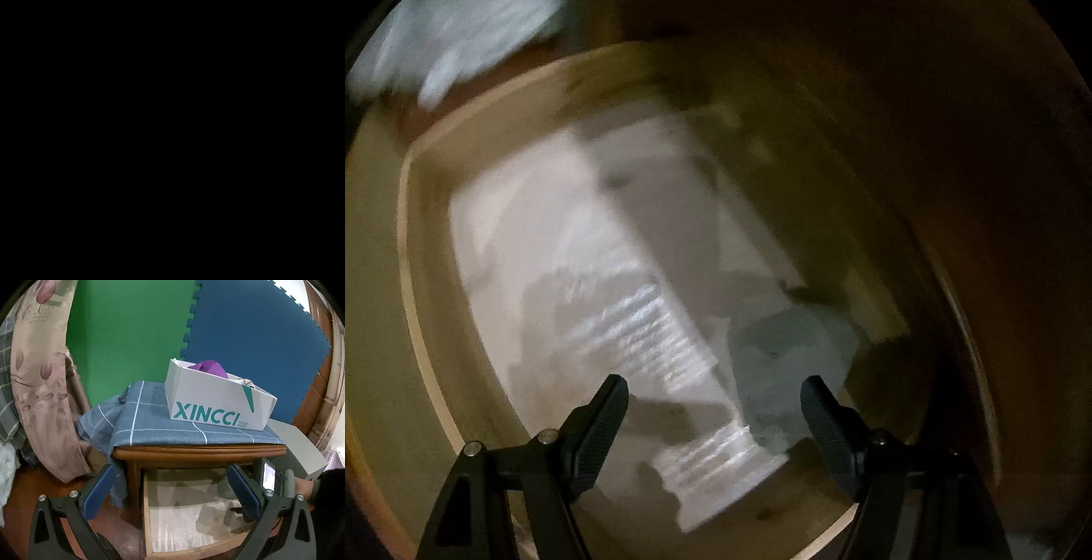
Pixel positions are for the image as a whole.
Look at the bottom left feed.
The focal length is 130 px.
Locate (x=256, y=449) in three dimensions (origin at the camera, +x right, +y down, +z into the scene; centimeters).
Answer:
(19.5, 5.4, 25.8)

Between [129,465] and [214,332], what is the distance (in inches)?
23.77

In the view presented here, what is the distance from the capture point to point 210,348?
0.51 m

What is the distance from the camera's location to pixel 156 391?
1.401 feet

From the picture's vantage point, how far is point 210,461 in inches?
9.26

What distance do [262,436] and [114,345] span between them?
66.2 cm

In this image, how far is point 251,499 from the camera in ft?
0.21

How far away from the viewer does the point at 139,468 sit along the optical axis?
27.0 cm

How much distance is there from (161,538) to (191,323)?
75.5cm

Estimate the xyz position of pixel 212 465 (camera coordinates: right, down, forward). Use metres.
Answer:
(0.095, 0.091, 0.290)

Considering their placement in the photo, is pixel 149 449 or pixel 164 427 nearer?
pixel 149 449

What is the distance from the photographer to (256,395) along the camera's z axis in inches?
10.42

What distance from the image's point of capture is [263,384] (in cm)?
59.3

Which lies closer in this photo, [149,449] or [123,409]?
[149,449]

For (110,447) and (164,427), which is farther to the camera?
(164,427)

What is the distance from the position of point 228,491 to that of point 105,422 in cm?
49.7

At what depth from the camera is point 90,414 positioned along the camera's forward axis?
0.48m
